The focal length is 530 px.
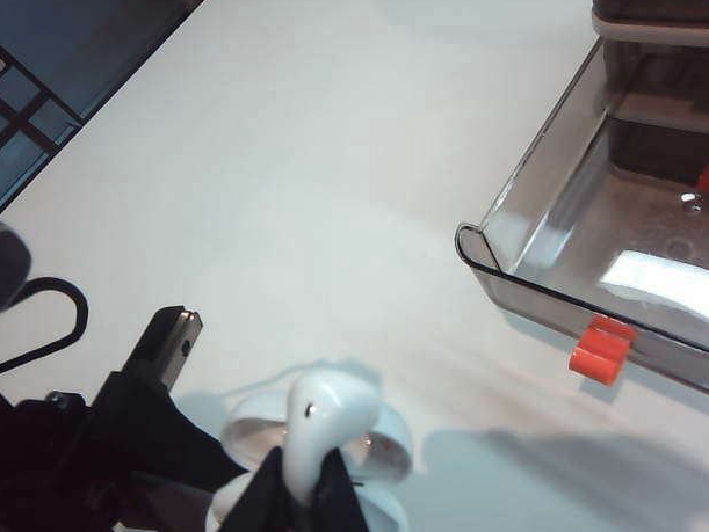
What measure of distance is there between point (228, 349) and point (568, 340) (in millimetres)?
224

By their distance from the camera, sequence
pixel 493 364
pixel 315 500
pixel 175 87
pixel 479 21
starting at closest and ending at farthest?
pixel 315 500, pixel 493 364, pixel 479 21, pixel 175 87

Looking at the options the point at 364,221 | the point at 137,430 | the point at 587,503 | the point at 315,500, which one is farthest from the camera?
the point at 364,221

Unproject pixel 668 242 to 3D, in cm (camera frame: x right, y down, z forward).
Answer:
(16.5, -1.2, 27.7)

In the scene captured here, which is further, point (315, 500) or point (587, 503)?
point (587, 503)

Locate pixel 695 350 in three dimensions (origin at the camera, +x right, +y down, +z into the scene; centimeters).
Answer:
(10.4, 2.6, 16.1)

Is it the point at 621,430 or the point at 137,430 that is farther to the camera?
the point at 621,430

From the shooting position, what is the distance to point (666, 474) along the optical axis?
0.733ft

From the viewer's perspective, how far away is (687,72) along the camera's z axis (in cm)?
24.7

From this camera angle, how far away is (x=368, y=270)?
35.6 centimetres

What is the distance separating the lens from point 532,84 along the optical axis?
0.385 meters

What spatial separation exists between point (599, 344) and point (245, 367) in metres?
0.237

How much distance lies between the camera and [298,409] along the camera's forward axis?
93 mm

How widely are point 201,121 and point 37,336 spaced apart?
0.882ft

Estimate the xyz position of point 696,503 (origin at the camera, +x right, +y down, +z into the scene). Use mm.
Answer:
(139, 97, 213)

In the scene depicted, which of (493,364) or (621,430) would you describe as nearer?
(621,430)

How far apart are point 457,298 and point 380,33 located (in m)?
0.318

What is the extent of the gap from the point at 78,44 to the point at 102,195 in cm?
258.9

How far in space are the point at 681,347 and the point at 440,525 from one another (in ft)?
0.475

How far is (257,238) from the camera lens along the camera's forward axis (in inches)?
16.76

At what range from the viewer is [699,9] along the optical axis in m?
0.203

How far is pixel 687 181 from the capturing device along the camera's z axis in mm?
281

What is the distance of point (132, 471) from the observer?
0.148 metres
